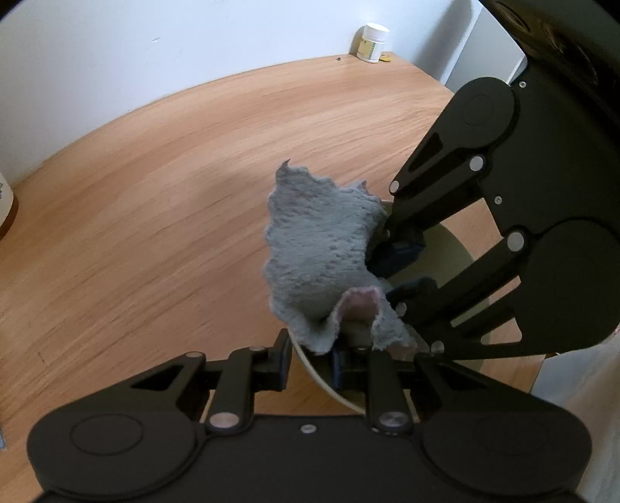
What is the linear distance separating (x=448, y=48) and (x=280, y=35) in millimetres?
523

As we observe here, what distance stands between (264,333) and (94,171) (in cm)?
22.6

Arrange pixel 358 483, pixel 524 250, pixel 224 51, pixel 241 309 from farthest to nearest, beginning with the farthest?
pixel 224 51, pixel 241 309, pixel 524 250, pixel 358 483

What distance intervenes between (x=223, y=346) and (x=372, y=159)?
0.222 m

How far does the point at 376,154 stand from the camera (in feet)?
0.918

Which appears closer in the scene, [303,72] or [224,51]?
[224,51]

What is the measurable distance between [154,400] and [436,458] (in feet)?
0.217

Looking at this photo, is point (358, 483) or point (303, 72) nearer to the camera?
point (358, 483)

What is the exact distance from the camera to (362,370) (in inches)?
3.81

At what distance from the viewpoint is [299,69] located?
0.344m

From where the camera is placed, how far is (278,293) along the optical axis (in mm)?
114

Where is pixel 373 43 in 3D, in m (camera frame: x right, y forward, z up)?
(0.104, 0.365, 0.361)

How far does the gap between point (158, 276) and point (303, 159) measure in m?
0.163

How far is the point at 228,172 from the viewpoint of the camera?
23.6 cm

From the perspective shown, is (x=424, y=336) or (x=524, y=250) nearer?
(x=524, y=250)

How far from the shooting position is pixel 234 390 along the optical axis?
0.235 ft

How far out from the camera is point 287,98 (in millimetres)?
303

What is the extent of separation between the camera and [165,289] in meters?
0.182

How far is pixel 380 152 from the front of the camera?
283mm

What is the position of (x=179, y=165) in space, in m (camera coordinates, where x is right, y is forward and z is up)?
(-0.116, 0.231, 0.088)

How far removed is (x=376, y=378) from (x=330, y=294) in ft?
0.157

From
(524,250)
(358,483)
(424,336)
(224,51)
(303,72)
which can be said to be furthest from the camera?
(303,72)

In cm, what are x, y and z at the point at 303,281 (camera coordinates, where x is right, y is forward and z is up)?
(-0.3, 11.6, -0.7)
